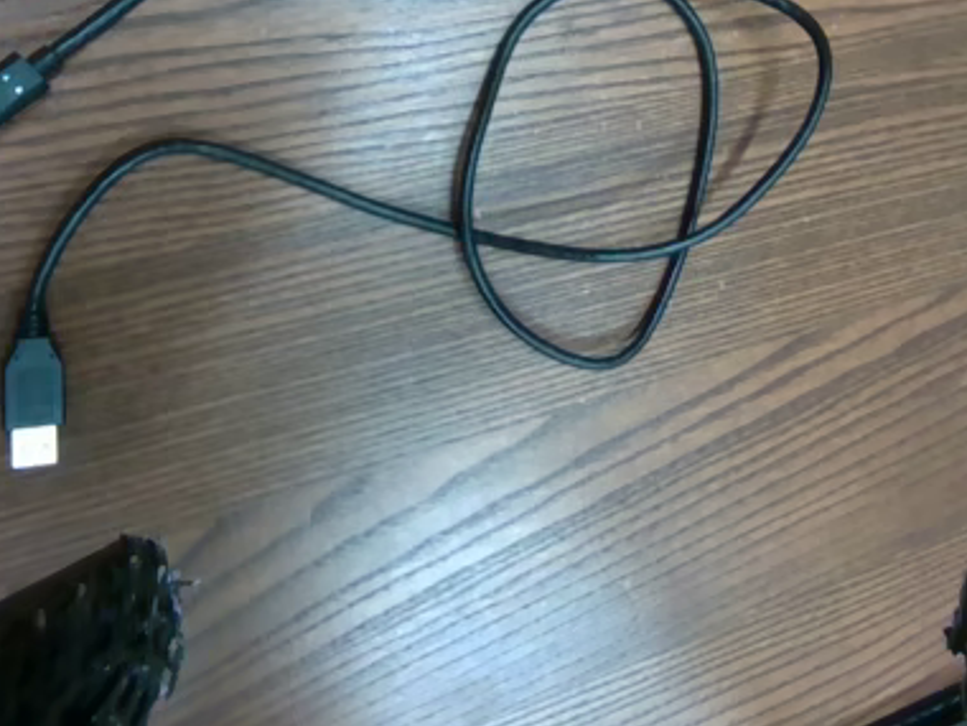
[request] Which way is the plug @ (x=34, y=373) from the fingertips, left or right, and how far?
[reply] Left: 0.16 m
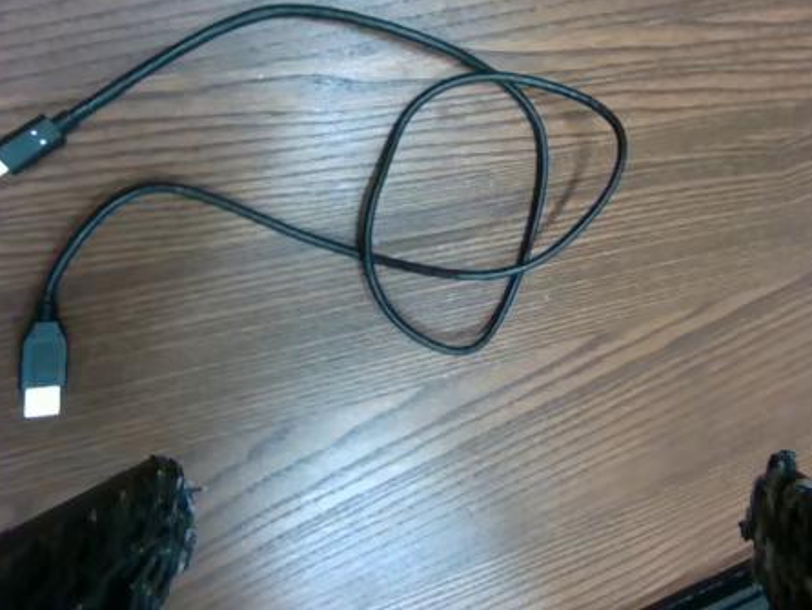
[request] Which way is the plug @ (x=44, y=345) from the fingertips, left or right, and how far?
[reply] Left: 0.17 m
